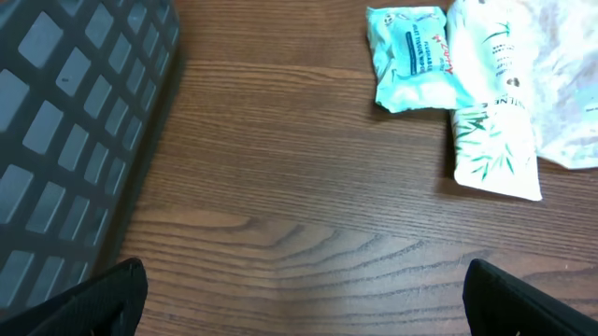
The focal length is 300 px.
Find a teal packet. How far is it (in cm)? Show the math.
Pixel: (418, 83)
Endpoints: (373, 63), (448, 53)
Span in pixels = sqrt((448 - 373)**2 + (63 - 53)**2) = 76 px
True span ~ 6.4 cm
Distance = focal length * true span / span in pixels = 300 * 6.4 / 76 = 25.3 cm
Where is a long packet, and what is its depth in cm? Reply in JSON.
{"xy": [495, 144], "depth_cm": 22.4}
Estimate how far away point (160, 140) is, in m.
0.289
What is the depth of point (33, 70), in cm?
14.5
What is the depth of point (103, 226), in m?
0.209
